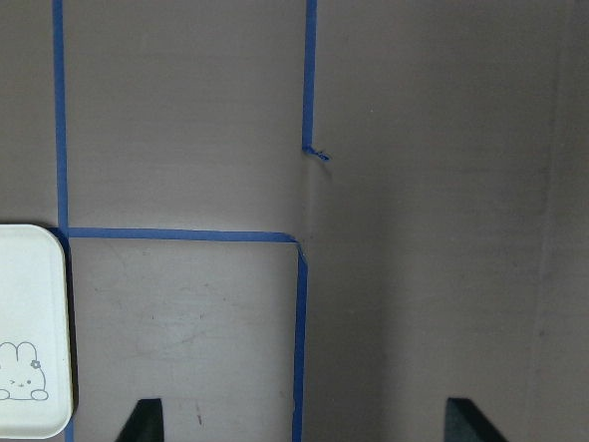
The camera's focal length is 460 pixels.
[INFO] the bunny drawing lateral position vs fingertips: Left by 0.28 meters.
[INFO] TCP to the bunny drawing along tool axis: 0.31 meters.
